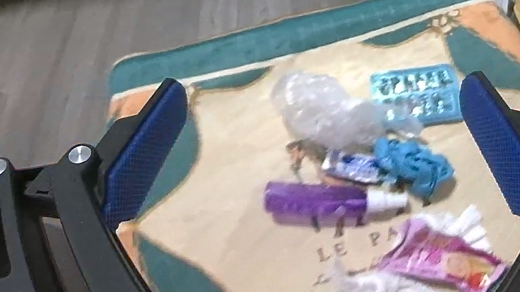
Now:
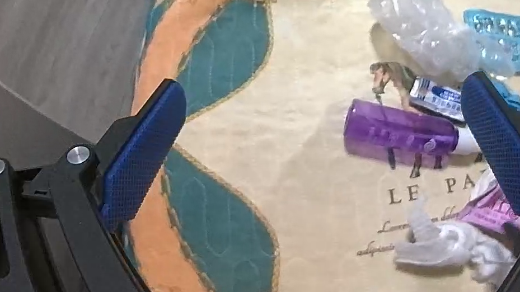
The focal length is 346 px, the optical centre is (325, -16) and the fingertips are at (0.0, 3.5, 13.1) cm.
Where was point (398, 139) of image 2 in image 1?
[310, 210]
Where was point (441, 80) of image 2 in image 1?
[349, 149]
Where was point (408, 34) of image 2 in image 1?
[304, 119]
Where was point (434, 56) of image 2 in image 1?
[331, 134]
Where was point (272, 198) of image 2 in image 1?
[223, 266]
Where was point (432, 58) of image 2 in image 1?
[331, 136]
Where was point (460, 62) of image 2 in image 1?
[362, 132]
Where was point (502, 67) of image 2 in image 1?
[409, 125]
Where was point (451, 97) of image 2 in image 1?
[362, 162]
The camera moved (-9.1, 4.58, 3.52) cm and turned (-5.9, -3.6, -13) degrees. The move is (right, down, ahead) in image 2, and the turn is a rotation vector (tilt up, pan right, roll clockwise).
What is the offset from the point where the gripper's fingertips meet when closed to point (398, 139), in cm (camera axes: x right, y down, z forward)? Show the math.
In image 1: (310, 210)
Lens distortion: too large to triangulate
Depth ≈ 23.5 cm
Right of the camera ≈ 5.5 cm
Down from the camera ≈ 11.6 cm
From the fingertips = (right, down, depth) − fingertips = (5.5, 11.6, 23.5) − (0.0, 3.5, 13.1) = (5.5, 8.1, 10.4) cm
If I closed now, would that point be between the fingertips? no
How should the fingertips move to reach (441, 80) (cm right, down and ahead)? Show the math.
In image 1: (349, 149)
Lens distortion: too large to triangulate
Depth ≈ 28.4 cm
Right of the camera ≈ 10.2 cm
Down from the camera ≈ 8.5 cm
From the fingertips = (right, down, depth) − fingertips = (10.2, 8.5, 28.4) − (0.0, 3.5, 13.1) = (10.2, 5.0, 15.3) cm
If I closed now, would that point be between the fingertips? no
